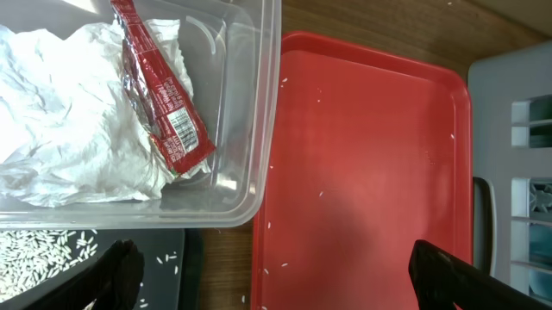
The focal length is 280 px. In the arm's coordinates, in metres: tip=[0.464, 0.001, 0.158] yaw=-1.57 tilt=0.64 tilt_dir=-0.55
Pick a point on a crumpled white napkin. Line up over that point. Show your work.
Crumpled white napkin: at (70, 112)
Going straight down, the gripper lands at: (232, 224)
Error right in the picture ≈ -0.091 m
Error up in the picture ≈ 0.064 m
Picture right, in the arm's axes = (cos(yaw), sin(yaw)) = (cos(-1.57), sin(-1.57)) = (0.001, -1.000)
Picture up, in the arm's axes = (-sin(yaw), cos(yaw)) = (1.000, 0.001)
Move = error right · picture right + error up · picture up = -0.091 · (0.001, -1.000) + 0.064 · (1.000, 0.001) = (0.064, 0.091) m
Target = tip + move = (0.464, 0.001) + (0.064, 0.091) = (0.528, 0.092) m
Length of the move = √(0.064² + 0.091²) = 0.111 m
Already lined up (within 0.02 m)? 0.111 ≥ 0.02, so no
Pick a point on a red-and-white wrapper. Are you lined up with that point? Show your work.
Red-and-white wrapper: at (164, 102)
Going straight down, the gripper lands at: (232, 224)
Error right in the picture ≈ -0.038 m
Error up in the picture ≈ 0.078 m
Picture right, in the arm's axes = (cos(yaw), sin(yaw)) = (cos(-1.57), sin(-1.57)) = (0.001, -1.000)
Picture up, in the arm's axes = (-sin(yaw), cos(yaw)) = (1.000, 0.001)
Move = error right · picture right + error up · picture up = -0.038 · (0.001, -1.000) + 0.078 · (1.000, 0.001) = (0.078, 0.038) m
Target = tip + move = (0.464, 0.001) + (0.078, 0.038) = (0.542, 0.039) m
Length of the move = √(0.078² + 0.038²) = 0.087 m
Lined up (within 0.02 m)? 0.087 ≥ 0.02, so no
